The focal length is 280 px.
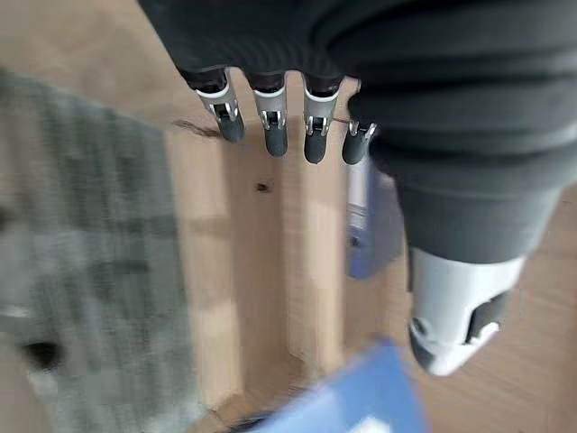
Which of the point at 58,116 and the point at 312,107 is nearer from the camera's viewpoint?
the point at 312,107

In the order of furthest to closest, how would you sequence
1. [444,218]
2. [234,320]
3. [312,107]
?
[234,320] > [312,107] > [444,218]

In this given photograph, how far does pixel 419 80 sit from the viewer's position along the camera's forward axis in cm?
5.3

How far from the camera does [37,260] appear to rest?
544 millimetres

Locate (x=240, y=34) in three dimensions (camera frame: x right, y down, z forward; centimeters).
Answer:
(-1.4, -4.9, 7.0)

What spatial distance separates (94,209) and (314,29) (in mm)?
692

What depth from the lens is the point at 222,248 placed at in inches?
30.97

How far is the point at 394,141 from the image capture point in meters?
0.066

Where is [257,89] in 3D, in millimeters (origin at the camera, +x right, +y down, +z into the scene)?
(-17, -65, 128)

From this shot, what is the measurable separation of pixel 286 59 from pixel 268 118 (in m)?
0.084

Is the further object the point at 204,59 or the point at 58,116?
the point at 58,116

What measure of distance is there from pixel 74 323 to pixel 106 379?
174mm

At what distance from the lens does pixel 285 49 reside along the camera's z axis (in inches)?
2.77

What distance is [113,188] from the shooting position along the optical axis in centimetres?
62.0

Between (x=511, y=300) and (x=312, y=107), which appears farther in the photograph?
(x=511, y=300)

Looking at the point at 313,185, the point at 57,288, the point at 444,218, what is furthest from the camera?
the point at 57,288

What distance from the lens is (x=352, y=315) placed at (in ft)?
2.100

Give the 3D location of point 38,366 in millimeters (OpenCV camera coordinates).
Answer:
(-527, 274, 572)

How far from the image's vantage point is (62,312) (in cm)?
59.0

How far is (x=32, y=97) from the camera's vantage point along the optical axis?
0.496 m

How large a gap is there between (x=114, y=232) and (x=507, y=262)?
73.3 centimetres

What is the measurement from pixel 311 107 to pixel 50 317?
28.03 inches

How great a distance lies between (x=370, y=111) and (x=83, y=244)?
2.330 feet
